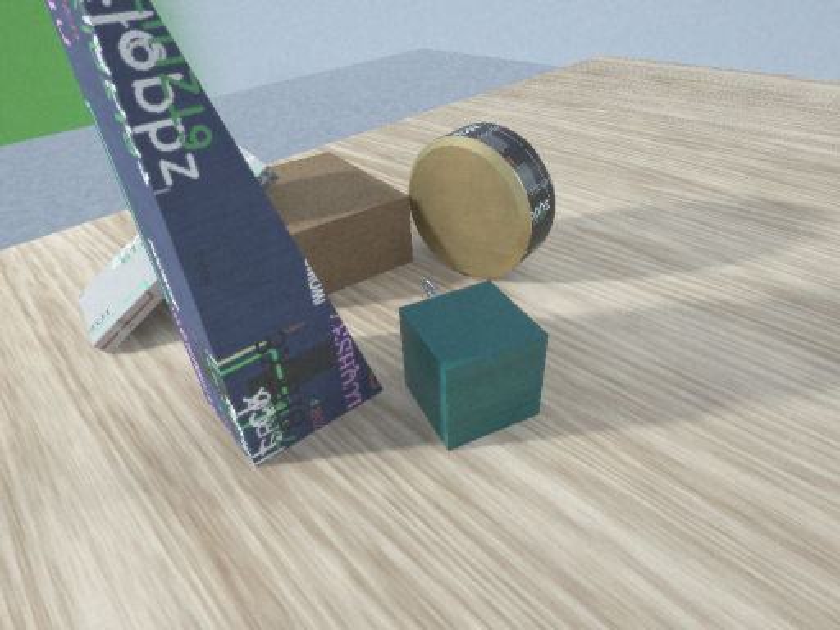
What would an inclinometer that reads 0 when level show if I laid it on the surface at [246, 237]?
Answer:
~90°
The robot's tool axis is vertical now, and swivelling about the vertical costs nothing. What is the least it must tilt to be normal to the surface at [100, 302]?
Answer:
~31°
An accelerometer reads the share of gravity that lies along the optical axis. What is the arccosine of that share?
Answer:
~54°
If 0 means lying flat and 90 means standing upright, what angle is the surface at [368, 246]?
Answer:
~90°
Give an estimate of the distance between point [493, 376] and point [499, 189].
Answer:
~11.3 centimetres
